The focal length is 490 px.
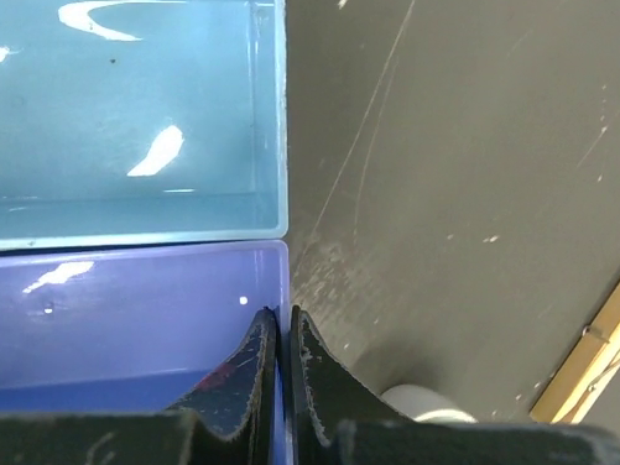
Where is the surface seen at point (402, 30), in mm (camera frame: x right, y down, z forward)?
(35, -76, 186)

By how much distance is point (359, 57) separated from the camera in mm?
185

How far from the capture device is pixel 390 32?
0.608 feet

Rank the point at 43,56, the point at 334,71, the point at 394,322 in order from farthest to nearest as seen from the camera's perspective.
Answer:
the point at 394,322 → the point at 334,71 → the point at 43,56

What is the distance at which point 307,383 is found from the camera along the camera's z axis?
8.9cm

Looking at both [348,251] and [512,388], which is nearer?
[348,251]

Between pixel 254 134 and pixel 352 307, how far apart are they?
0.267 feet

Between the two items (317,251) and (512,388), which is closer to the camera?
(317,251)

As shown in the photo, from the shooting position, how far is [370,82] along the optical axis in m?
0.187

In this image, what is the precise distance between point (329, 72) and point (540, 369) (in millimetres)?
167

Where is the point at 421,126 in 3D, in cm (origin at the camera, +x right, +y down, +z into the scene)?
(4.4, -4.2, 19.4)

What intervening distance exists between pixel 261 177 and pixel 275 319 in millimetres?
61

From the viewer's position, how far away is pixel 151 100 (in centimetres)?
17.0

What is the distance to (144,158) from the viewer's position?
0.174 m

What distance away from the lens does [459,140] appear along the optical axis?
0.198m

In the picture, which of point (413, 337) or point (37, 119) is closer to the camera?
point (37, 119)

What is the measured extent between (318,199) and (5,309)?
122 mm

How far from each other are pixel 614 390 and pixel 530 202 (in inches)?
4.39

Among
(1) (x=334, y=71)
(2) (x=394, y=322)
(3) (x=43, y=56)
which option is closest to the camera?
(3) (x=43, y=56)

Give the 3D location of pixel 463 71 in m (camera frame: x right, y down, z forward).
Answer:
(0.060, -0.063, 0.193)

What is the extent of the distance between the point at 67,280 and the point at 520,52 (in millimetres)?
193

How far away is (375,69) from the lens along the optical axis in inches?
7.36

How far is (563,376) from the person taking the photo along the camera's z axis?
0.738ft
